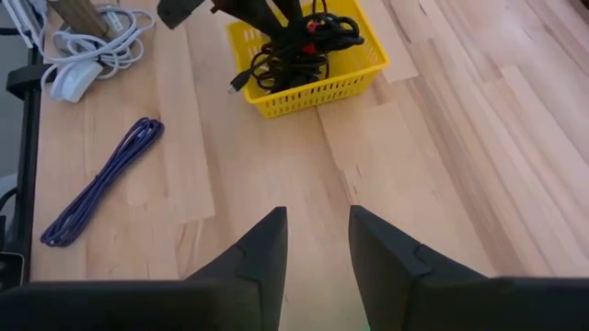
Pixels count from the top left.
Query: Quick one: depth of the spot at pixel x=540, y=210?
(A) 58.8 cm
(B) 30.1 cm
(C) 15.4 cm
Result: (B) 30.1 cm
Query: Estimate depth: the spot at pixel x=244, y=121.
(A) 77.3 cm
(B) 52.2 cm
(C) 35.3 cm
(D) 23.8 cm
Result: (C) 35.3 cm
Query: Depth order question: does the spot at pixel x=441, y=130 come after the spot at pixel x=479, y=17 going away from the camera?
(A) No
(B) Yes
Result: (A) No
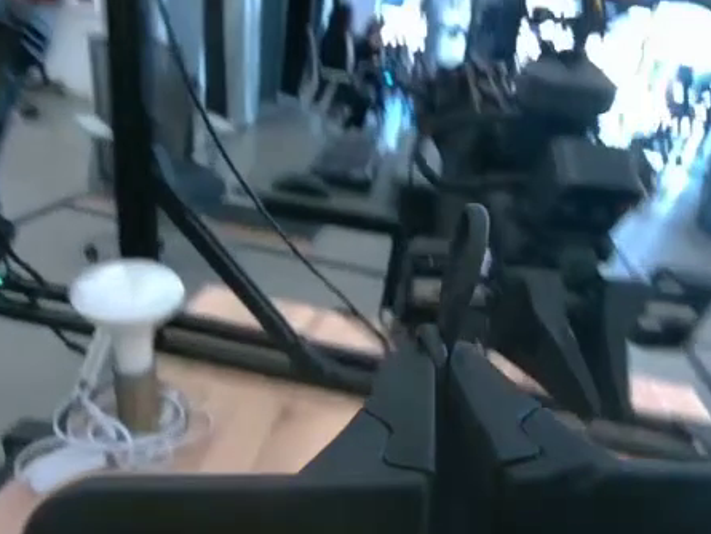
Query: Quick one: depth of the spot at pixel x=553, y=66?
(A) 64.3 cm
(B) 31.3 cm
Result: (B) 31.3 cm
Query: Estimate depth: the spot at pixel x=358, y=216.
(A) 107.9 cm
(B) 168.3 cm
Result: (A) 107.9 cm
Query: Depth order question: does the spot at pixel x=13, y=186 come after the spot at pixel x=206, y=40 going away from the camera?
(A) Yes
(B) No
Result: (B) No
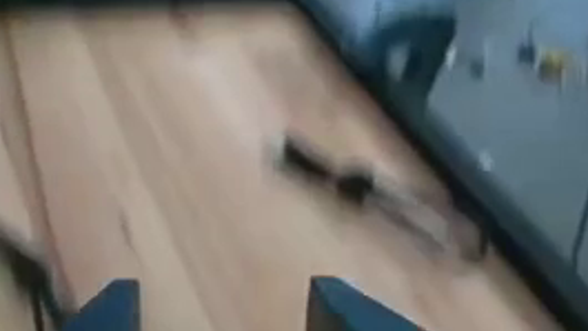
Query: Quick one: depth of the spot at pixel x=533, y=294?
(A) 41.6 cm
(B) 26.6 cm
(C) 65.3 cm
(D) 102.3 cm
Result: (A) 41.6 cm
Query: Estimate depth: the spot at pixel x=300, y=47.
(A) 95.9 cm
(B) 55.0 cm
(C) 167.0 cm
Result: (B) 55.0 cm
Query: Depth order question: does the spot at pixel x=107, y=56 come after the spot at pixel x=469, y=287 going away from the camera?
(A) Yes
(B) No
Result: (A) Yes
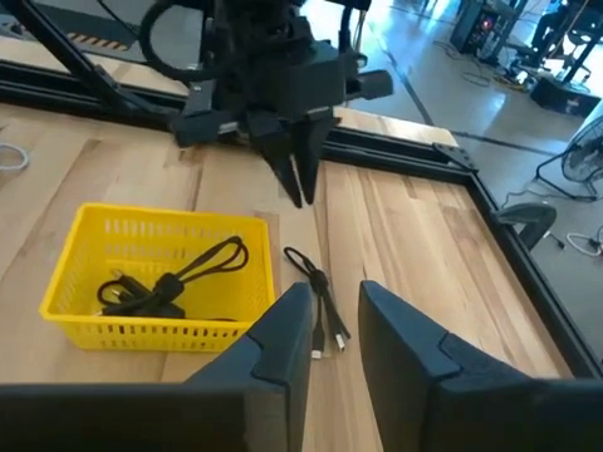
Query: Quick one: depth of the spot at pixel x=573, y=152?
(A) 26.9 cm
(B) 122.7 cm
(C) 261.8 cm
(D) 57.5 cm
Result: (C) 261.8 cm
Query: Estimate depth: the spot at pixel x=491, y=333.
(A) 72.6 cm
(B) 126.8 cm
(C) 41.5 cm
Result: (C) 41.5 cm
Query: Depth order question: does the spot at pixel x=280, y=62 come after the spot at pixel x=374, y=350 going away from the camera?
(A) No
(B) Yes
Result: (B) Yes
